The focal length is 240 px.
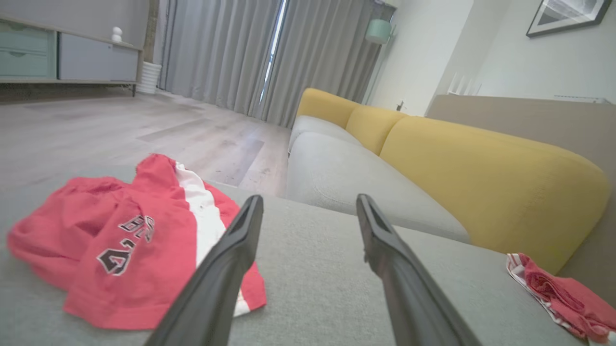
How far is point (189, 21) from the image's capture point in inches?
121.15

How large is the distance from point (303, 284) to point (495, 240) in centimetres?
75.5

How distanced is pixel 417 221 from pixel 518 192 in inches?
12.59

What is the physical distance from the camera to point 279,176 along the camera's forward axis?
1.60 m

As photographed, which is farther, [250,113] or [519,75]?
[250,113]

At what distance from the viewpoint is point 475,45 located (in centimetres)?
166.5

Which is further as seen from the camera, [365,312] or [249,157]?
[249,157]

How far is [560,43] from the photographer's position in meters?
1.19

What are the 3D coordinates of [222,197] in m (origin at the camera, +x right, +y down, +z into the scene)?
(-0.127, 0.021, 0.352)

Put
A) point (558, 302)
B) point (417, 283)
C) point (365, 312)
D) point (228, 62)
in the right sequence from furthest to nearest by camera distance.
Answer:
point (228, 62) → point (558, 302) → point (365, 312) → point (417, 283)

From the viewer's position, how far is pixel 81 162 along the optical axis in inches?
40.17

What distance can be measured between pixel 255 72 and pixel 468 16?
260.5 centimetres

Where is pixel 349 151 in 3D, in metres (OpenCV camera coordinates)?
(0.216, -0.164, 1.215)

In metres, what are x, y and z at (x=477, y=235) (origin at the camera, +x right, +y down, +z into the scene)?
(0.563, 0.175, 0.768)

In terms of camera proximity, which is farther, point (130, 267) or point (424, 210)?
point (424, 210)

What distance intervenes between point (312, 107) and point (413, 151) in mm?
1749

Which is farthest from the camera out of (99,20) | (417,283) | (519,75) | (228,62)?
(228,62)

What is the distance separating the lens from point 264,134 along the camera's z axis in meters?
2.73

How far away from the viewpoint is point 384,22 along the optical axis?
2.77 meters

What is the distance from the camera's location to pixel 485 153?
83.9 cm

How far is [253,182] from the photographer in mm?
1389

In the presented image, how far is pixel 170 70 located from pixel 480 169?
3849 mm

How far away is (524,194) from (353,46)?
10.849 ft
